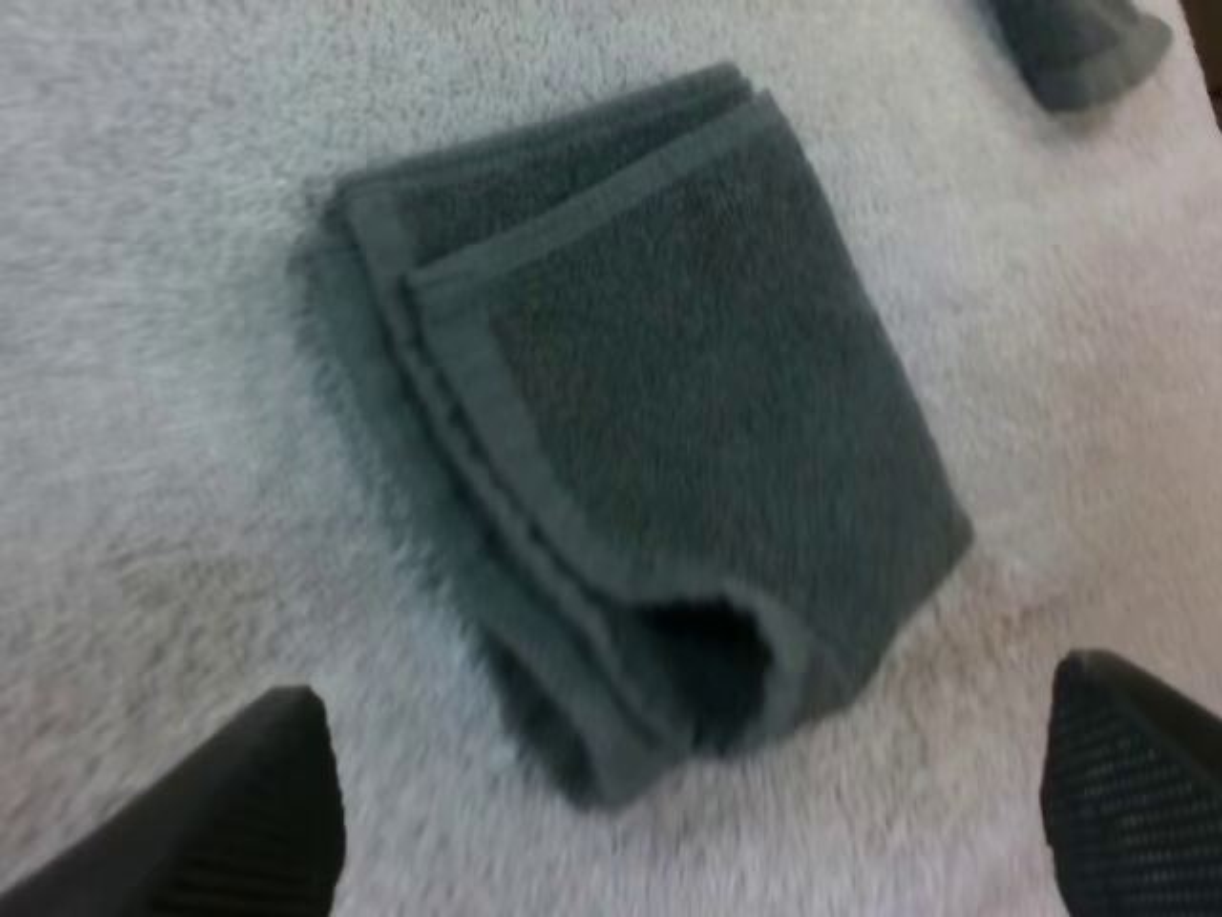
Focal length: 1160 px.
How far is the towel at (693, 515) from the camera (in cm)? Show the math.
Actual size ~ 17.1 cm
Endpoints: (528, 131), (787, 733)
Size in pixels = sqrt((787 - 528)**2 + (733 - 131)**2) = 655 px
Depth = focal length * actual size / size in pixels = 1160 * 17.1 / 655 = 30.3 cm
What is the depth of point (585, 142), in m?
0.311
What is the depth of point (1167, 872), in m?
0.084
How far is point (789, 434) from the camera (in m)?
0.330
